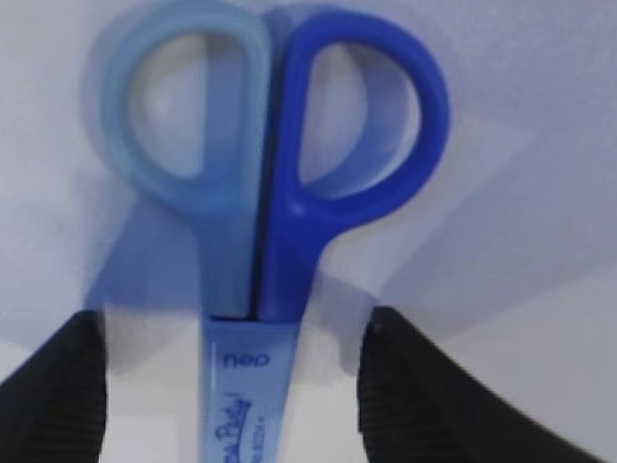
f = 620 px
the scissors at (262, 227) fingertip range (inches): 1.1
